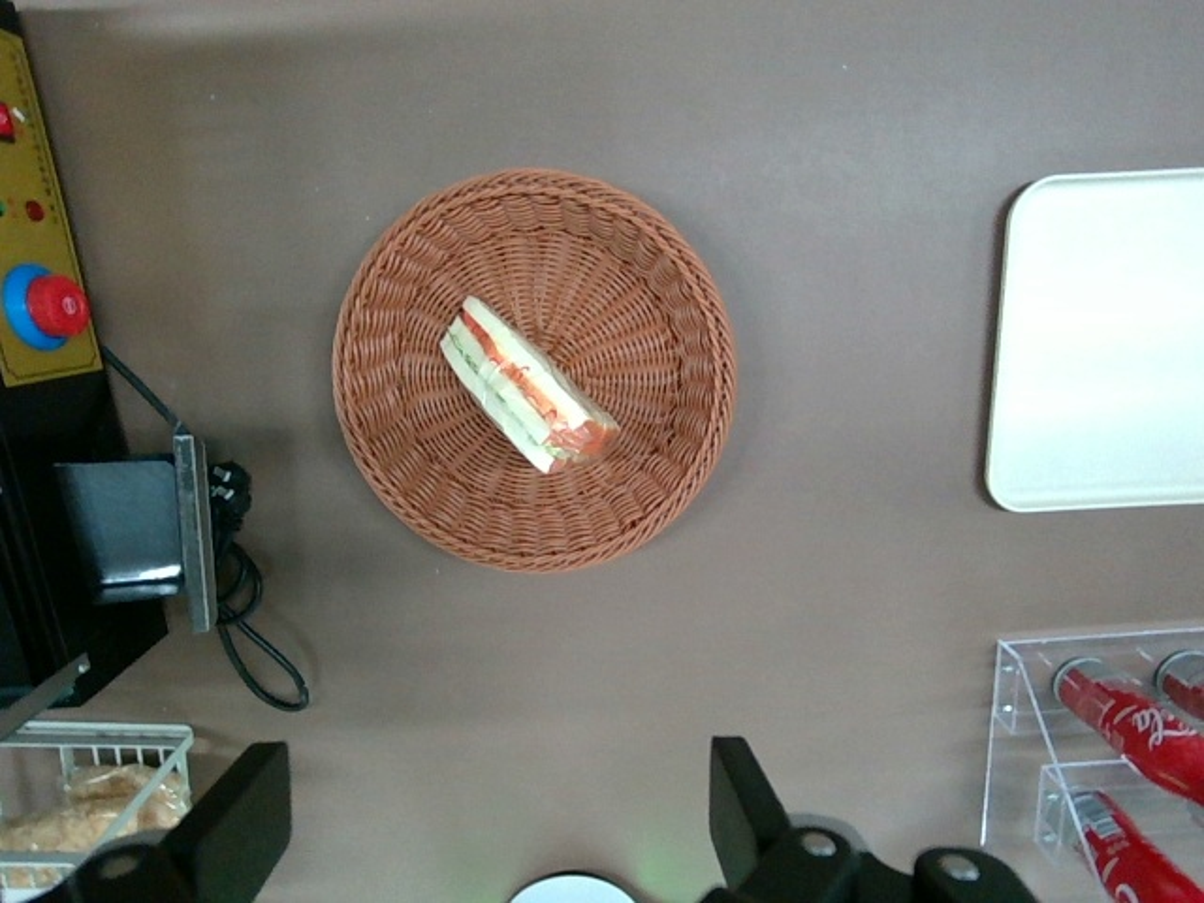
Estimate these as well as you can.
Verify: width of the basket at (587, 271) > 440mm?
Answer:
No.
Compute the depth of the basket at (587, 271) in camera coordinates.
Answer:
~55cm.
